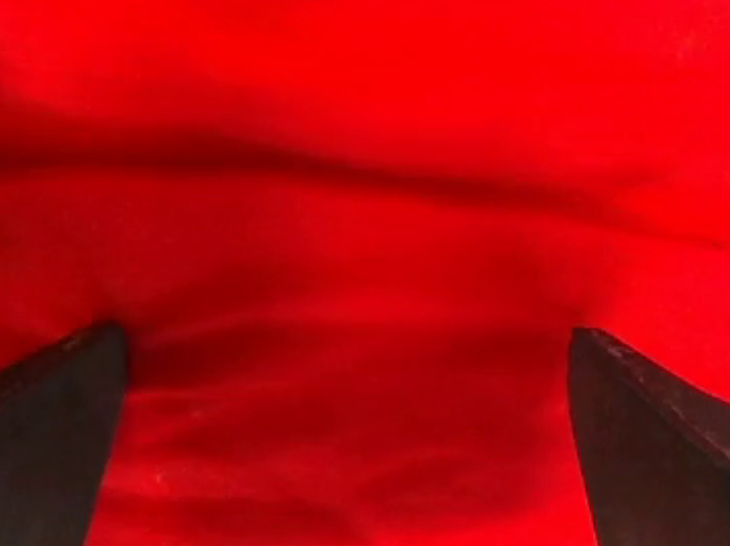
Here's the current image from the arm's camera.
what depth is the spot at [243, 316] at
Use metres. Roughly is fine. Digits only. 0.14
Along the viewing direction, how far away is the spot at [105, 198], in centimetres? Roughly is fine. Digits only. 12
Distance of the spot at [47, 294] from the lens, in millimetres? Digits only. 133
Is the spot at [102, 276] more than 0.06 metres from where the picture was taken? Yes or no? yes
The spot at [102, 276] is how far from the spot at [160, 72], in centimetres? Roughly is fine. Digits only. 4
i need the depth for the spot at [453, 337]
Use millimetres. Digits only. 143
